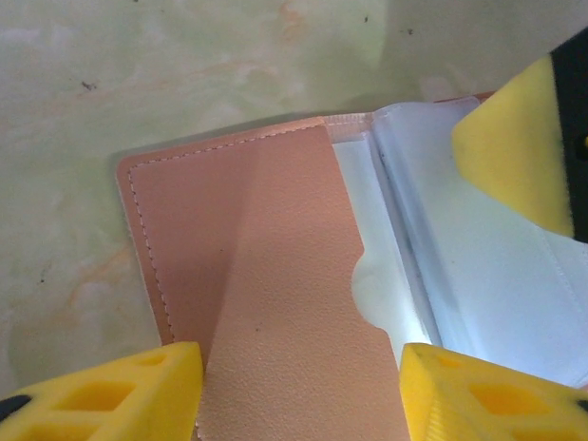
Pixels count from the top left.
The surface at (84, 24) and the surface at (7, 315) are 8.1 cm apart.
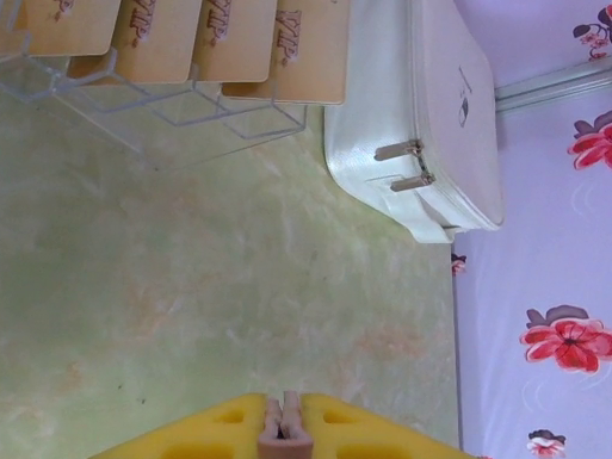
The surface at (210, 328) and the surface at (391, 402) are 26.8 cm apart.
